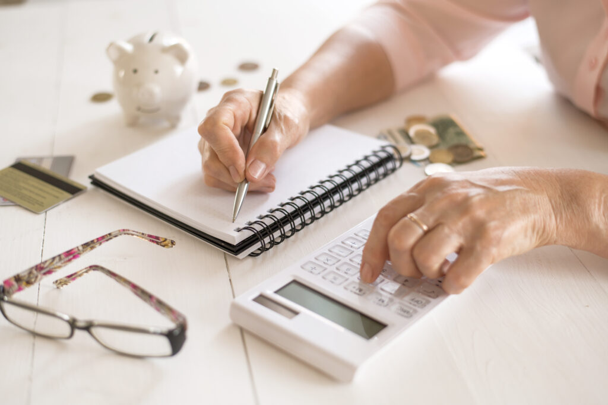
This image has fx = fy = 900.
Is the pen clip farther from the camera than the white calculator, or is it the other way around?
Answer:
The pen clip
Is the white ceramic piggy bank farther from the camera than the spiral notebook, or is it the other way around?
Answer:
The white ceramic piggy bank
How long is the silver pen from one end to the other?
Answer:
0.126 metres
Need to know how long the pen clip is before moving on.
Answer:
0.041 metres
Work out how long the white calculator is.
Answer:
0.146 metres
